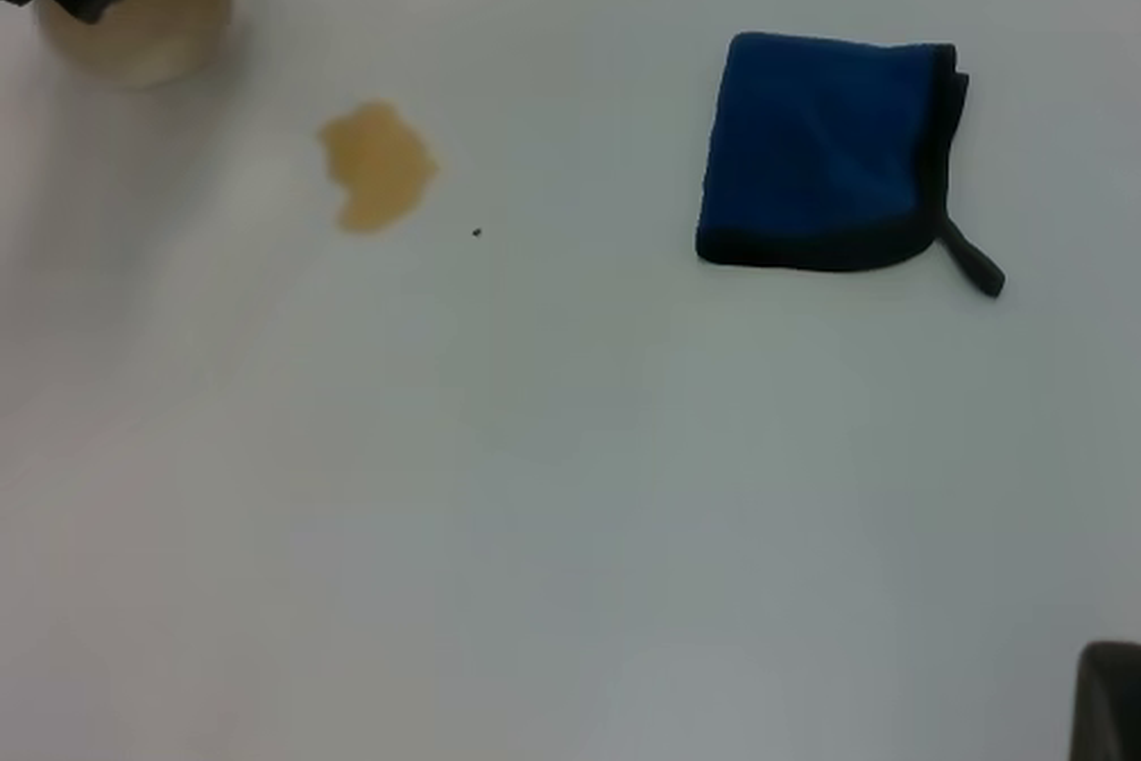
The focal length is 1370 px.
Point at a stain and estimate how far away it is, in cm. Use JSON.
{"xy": [379, 159], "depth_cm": 61.8}
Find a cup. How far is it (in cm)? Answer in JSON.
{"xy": [164, 32], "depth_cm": 61.8}
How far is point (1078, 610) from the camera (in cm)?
49.3
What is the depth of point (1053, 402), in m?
0.539
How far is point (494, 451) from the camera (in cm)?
53.6
